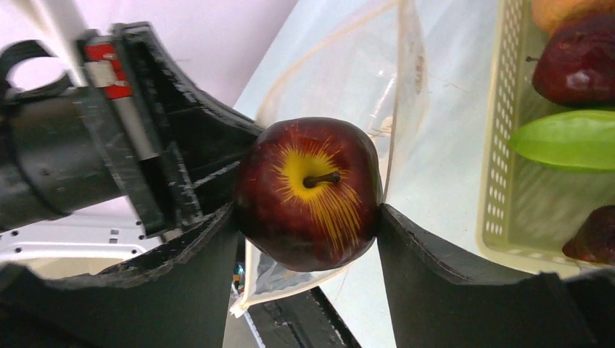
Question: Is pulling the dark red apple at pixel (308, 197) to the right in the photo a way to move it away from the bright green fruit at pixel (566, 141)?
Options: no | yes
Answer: no

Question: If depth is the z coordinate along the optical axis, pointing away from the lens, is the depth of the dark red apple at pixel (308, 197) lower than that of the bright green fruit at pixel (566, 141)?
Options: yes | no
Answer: yes

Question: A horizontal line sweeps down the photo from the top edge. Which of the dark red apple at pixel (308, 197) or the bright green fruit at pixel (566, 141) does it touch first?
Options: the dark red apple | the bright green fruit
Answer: the bright green fruit

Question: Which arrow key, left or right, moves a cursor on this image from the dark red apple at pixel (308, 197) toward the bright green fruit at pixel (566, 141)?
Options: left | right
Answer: right

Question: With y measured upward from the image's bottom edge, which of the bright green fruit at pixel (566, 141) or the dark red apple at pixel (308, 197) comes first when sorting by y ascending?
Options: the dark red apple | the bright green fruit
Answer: the dark red apple

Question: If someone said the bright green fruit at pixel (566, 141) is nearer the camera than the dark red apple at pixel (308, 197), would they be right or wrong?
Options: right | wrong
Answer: wrong

